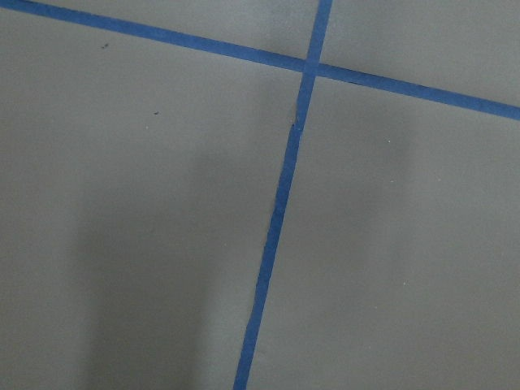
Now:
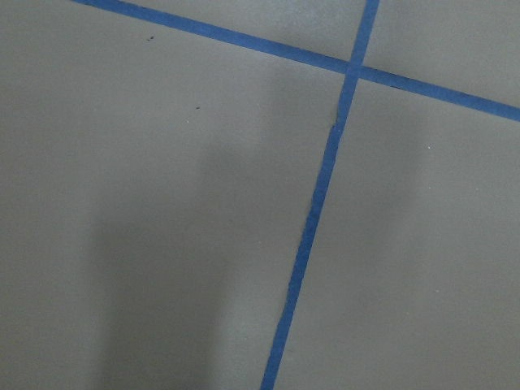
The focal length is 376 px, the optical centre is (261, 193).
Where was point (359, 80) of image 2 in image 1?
[316, 77]
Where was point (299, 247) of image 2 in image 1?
[265, 247]
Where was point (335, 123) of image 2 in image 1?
[295, 121]
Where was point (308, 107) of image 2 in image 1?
[267, 107]
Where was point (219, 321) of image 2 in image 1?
[189, 325]
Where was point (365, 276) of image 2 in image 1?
[332, 273]
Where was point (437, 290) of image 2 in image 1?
[405, 283]
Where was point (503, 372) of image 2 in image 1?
[475, 362]
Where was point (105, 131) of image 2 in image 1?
[64, 140]
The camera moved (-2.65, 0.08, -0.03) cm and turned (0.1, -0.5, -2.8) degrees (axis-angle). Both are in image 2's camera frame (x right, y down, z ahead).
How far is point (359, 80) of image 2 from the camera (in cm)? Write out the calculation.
In image 1: (316, 77)
Lens distortion: small
With the camera's turn undone = (316, 77) rotated by (-0.1, 0.5, 2.8) degrees = (325, 80)
Disparity in x = 325 - 359 = -34 px
Pixels from centre = 325 - 261 = 64 px
Depth = (focal length * move right - pixels from centre * move ahead) / disparity = (376 * (-2.65) - 64 * (-0.03)) / (-34) = (-996.4 - (-1.92)) / (-34) = -994.48 / (-34) = 29.2 cm
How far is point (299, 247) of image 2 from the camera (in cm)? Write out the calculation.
In image 1: (265, 247)
Lens distortion: small
With the camera's turn undone = (265, 247) rotated by (-0.1, 0.5, 2.8) degrees = (266, 248)
Disparity in x = 266 - 299 = -33 px
Pixels from centre = 266 - 261 = 5 px
Depth = (focal length * move right - pixels from centre * move ahead) / disparity = (376 * (-2.65) - 5 * (-0.03)) / (-33) = (-996.4 - (-0.15)) / (-33) = -996.25 / (-33) = 30.2 cm
